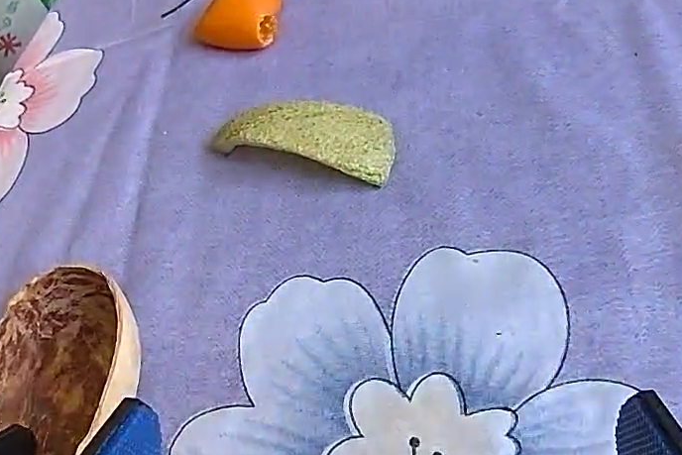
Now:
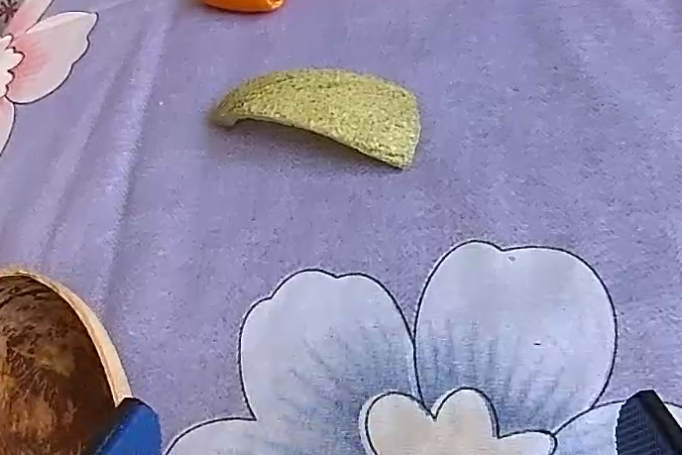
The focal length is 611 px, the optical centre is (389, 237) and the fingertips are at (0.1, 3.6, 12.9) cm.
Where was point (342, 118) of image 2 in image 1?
[326, 143]
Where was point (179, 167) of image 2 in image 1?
[182, 189]
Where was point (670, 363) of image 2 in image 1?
[617, 348]
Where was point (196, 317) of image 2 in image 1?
[200, 320]
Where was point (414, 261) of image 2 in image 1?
[390, 266]
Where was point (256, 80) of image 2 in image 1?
[249, 111]
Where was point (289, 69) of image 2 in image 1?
[279, 101]
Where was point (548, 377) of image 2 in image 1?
[509, 361]
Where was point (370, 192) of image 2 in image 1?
[351, 208]
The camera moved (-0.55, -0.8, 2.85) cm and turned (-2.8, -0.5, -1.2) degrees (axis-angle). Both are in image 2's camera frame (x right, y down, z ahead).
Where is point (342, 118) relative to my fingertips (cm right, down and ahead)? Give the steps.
In image 1: (326, 143)
Lens distortion: small
Corrected for the turn = (326, 143) rotated by (2.8, 0.5, 1.2) degrees = (333, 111)
Parallax in x = 333 - 342 = -9 px, too small to triangulate
Estimated depth ≈ 20.5 cm
Right of the camera = (x - centre x) × depth / focal length = (342 - 389) × 20.5 / 611 = -1.6 cm
Down from the camera = (y - centre y) × depth / focal length = (118 - 237) × 20.5 / 611 = -4.0 cm
From the fingertips = (right, down, depth) - fingertips = (-1.6, -4.0, 20.5) - (0.1, 3.6, 12.9) = (-1.7, -7.6, 7.6) cm
Is that point where the fingertips would close? no
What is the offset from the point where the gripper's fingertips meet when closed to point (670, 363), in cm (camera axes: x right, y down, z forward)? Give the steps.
In image 1: (617, 348)
Lens distortion: too large to triangulate
Estimated depth ≈ 16.4 cm
Right of the camera ≈ 8.3 cm
Down from the camera ≈ 3.7 cm
From the fingertips = (right, down, depth) - fingertips = (8.3, 3.7, 16.4) - (0.1, 3.6, 12.9) = (8.2, 0.1, 3.5) cm
Is that point where the fingertips would close? no
